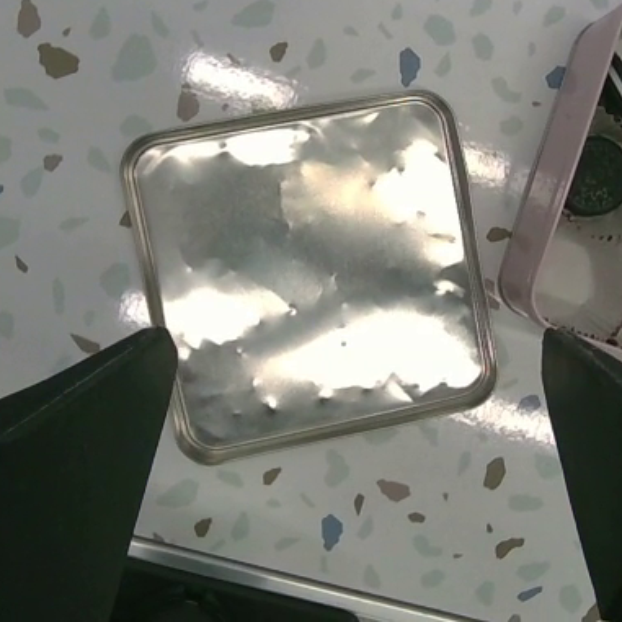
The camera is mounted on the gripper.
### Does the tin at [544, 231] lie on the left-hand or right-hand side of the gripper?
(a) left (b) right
b

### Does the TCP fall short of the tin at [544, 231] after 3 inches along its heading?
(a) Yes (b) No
a

